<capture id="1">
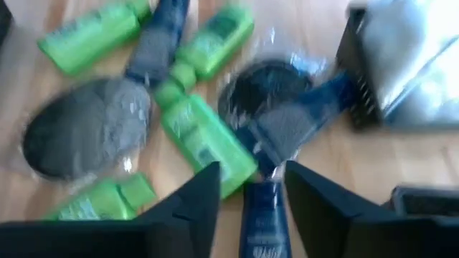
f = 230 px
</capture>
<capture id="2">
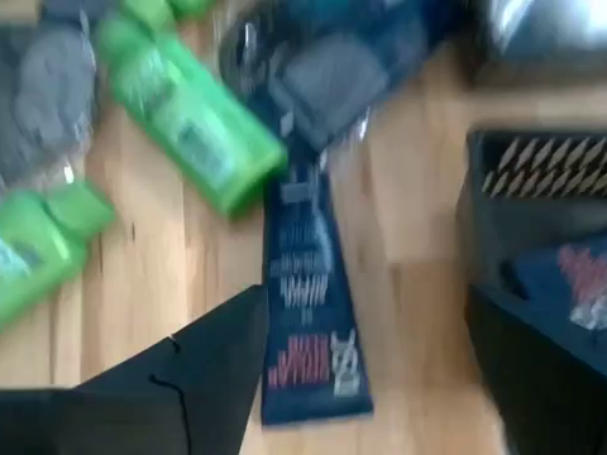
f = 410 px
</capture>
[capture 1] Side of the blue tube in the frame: left.
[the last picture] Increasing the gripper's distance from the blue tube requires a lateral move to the left.
